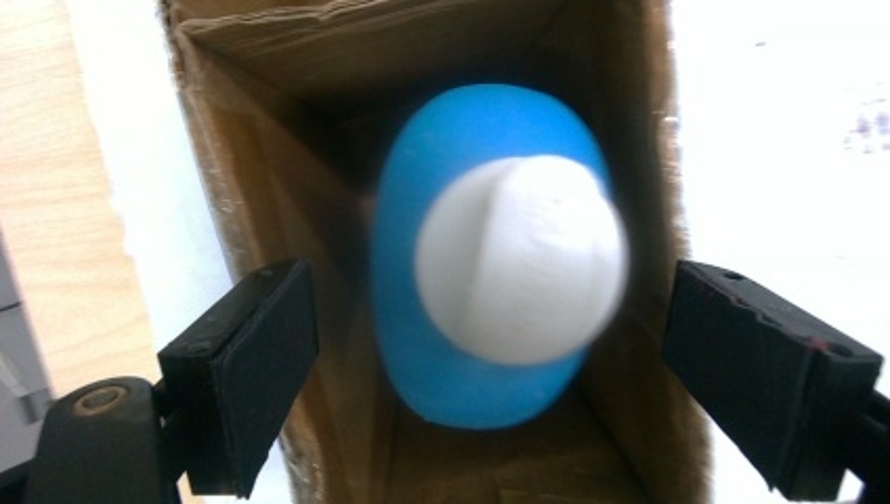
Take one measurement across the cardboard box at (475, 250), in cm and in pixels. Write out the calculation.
Real size ≈ 9.2 cm
Edges: (227, 252), (680, 249)
Size in the image = √((680 - 227)² + (252 - 249)²) = 453 px
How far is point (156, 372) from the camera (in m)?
0.289
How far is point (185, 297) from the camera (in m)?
0.273
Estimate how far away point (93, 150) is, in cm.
26.4
